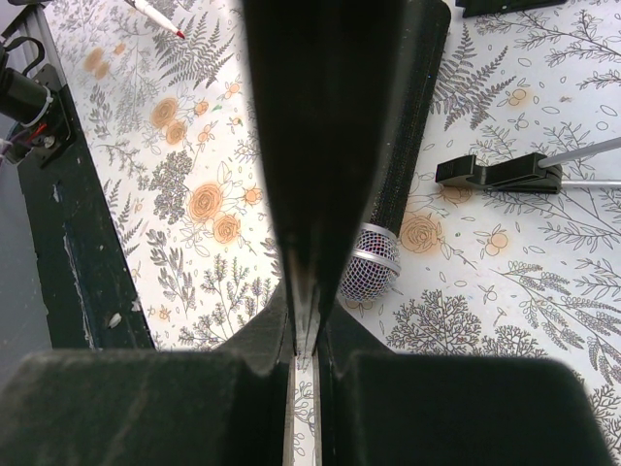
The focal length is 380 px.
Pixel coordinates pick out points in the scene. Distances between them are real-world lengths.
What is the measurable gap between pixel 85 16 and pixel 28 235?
0.366 m

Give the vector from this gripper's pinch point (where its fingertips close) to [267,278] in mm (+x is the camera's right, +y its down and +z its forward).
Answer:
(-34, 14, 164)

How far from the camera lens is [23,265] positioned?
47.0cm

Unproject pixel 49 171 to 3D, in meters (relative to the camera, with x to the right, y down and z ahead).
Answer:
(-0.353, -0.089, 0.511)

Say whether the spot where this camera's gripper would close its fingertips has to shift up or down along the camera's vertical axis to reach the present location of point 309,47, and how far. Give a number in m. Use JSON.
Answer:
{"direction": "up", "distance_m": 0.043}

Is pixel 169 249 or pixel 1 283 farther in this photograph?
pixel 1 283

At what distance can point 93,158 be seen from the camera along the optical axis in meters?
0.472

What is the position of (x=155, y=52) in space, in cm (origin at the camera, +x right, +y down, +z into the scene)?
(-19.8, -23.5, 48.2)

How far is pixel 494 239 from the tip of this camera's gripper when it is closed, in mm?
157

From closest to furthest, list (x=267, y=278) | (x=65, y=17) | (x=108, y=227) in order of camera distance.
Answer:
(x=267, y=278)
(x=108, y=227)
(x=65, y=17)

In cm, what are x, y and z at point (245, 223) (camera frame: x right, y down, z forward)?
(-5.8, -1.2, 33.9)

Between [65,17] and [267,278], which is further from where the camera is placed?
[65,17]

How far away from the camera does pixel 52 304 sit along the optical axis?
0.423 meters

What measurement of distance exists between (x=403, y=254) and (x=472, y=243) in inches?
1.82

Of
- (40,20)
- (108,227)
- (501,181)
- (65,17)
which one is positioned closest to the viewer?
(501,181)

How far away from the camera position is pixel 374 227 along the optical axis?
24.1 centimetres

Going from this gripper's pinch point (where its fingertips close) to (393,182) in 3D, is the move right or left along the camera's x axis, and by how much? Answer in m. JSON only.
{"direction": "right", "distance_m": 0.056}

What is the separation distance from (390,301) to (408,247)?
41mm

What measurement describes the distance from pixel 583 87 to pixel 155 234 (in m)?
0.376

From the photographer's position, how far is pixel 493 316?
23.5 cm

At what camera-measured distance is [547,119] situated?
25.5 cm

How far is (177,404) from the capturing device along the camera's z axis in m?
0.032

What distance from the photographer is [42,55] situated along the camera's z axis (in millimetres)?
622

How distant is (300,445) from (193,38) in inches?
17.75

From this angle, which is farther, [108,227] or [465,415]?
[108,227]

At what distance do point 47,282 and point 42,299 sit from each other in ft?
0.063

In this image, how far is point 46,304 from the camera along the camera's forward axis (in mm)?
428
